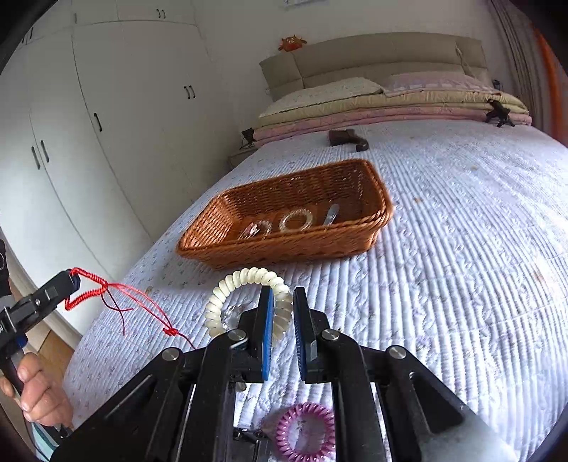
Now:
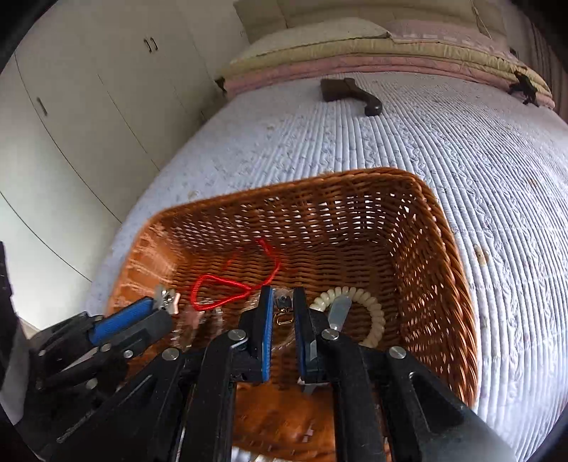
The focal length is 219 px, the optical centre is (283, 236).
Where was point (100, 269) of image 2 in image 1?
[155, 243]
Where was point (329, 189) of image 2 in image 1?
[323, 170]
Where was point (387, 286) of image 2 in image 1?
[355, 210]
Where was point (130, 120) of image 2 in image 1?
[170, 155]
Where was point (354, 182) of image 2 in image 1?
[335, 166]
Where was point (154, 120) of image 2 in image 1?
[190, 160]
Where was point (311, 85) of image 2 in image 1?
[322, 135]
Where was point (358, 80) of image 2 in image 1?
[357, 130]
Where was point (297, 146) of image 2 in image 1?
hidden
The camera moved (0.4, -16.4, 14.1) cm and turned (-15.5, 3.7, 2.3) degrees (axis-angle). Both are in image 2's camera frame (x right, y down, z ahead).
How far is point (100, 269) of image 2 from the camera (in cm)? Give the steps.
Match in image 1: (155, 243)
Lens distortion: too large to triangulate
Estimated depth: about 31.9 cm
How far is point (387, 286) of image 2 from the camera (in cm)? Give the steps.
Match in image 1: (355, 210)
Lens distortion: too large to triangulate
Estimated depth: about 15.4 cm
